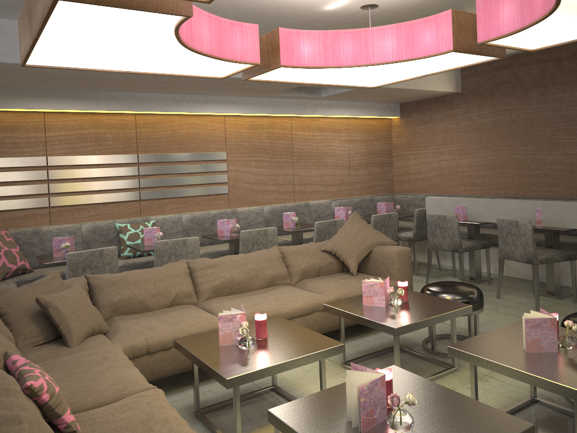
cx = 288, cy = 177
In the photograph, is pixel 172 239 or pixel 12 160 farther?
pixel 12 160

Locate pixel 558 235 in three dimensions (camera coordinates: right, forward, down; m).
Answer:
(2.53, 4.66, 0.55)

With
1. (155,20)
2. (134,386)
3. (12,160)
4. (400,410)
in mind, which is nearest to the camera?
(400,410)

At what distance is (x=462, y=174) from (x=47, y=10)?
5.74 m

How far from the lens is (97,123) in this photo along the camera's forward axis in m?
5.23

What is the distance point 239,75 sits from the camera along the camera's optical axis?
4704mm

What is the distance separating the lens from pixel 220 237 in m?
4.90

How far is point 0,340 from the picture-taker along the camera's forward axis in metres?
2.12

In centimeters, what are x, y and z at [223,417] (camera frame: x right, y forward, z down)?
(-35, 265, 128)

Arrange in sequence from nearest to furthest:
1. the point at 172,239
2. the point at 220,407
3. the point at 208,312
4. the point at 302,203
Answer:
the point at 220,407 → the point at 208,312 → the point at 172,239 → the point at 302,203

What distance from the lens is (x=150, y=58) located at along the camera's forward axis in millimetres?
2565

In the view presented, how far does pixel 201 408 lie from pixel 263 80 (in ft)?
6.63

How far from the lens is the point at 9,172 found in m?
4.77

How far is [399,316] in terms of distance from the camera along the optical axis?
9.59ft

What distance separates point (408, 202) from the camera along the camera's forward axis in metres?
7.11

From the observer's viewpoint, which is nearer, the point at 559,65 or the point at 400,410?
the point at 400,410

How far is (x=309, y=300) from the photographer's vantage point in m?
3.48

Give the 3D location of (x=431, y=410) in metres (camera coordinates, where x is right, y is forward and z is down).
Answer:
(0.52, 1.81, 0.84)

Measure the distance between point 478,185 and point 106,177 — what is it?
4467mm

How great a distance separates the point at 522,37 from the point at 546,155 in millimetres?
3567

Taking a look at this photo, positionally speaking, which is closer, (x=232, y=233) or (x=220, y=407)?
(x=220, y=407)

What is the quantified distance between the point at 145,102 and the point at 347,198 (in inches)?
119

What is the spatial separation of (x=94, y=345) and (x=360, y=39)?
230cm
